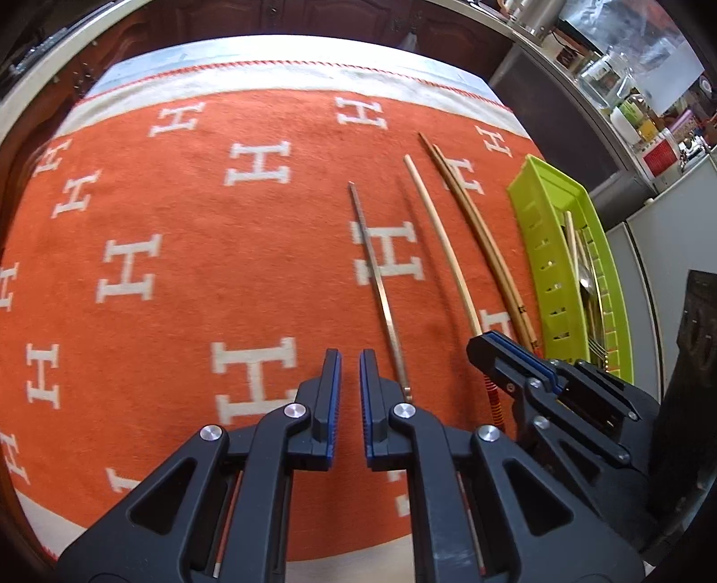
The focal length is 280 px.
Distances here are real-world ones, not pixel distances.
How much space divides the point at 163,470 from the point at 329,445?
0.161 ft

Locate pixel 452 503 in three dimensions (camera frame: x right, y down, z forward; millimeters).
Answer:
(22, 49, 43)

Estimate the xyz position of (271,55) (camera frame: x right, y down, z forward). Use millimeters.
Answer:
(-100, -285, 250)

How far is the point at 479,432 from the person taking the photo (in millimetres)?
65

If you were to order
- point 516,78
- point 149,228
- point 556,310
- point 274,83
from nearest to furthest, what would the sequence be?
point 149,228, point 556,310, point 274,83, point 516,78

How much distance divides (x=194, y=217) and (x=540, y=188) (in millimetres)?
278

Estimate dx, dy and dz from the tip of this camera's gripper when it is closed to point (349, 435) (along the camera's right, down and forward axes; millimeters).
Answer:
(-1, 50, 5)

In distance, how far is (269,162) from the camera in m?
0.18

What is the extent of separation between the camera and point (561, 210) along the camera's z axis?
0.26 m

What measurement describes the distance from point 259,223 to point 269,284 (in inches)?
1.65

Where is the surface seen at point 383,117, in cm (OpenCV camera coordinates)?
(3.2, -16.0, 23.5)

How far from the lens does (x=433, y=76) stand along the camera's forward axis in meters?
0.31

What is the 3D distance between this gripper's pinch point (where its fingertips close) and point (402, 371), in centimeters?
4.2

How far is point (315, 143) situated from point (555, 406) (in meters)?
0.23

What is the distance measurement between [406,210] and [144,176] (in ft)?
0.68

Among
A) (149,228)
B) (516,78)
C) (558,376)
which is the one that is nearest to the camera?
(558,376)

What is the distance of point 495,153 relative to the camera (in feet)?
0.87

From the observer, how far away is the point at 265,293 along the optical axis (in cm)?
15.3

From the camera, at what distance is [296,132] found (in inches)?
7.97

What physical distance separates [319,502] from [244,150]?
0.24m

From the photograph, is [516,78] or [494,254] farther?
[516,78]

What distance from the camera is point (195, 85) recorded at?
0.670 ft

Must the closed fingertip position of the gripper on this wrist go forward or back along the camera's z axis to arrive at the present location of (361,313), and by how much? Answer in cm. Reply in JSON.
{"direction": "forward", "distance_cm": 3.2}

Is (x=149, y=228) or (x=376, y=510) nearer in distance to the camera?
(x=376, y=510)

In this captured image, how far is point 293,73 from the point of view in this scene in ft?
0.78

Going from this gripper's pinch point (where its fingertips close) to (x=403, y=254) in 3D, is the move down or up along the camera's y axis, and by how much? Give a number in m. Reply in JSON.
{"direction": "up", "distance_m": 0.053}
